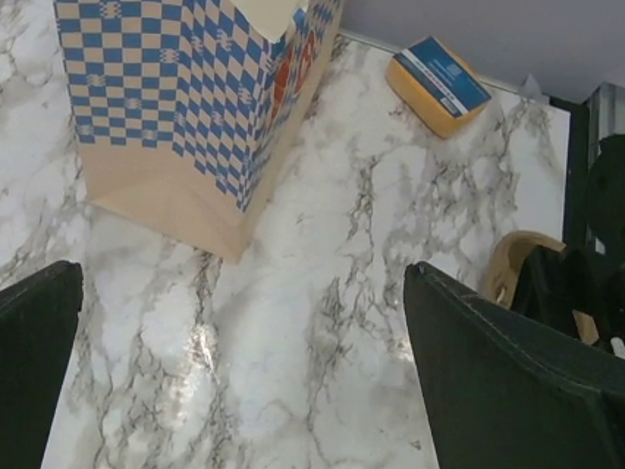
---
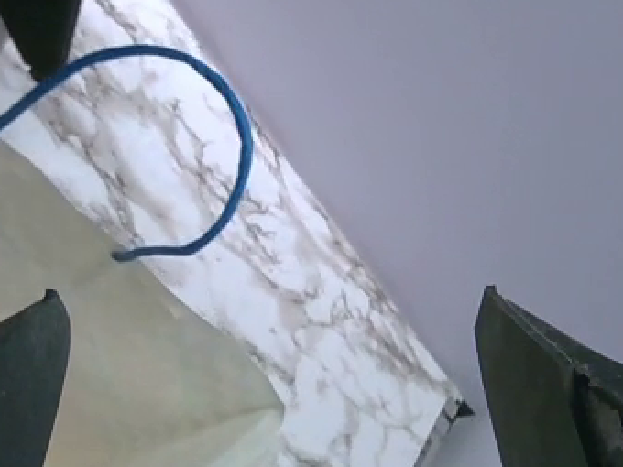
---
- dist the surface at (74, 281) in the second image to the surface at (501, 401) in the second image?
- Roughly 9.8 inches in a straight line.
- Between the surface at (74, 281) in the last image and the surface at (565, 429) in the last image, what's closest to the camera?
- It looks like the surface at (565, 429) in the last image is nearer.
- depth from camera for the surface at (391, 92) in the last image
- It's 28.0 inches away.
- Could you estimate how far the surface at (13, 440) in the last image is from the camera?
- Approximately 4.7 inches.
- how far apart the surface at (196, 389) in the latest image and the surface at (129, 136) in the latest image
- Best guess: 14.9 inches.
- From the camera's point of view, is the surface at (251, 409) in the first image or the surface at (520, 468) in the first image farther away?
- The surface at (251, 409) in the first image is further away.
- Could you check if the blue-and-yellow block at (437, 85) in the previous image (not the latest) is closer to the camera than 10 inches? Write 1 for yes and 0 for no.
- 0
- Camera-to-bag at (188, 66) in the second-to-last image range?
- It's 14.2 inches away.
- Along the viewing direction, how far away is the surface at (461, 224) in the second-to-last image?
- The camera is 23.1 inches from the surface at (461, 224) in the second-to-last image.
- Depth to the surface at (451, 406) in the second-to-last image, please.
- Close to 4.6 inches.
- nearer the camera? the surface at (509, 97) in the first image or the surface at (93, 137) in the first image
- It's the surface at (93, 137) in the first image.
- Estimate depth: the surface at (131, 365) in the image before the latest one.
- Around 18.3 inches.
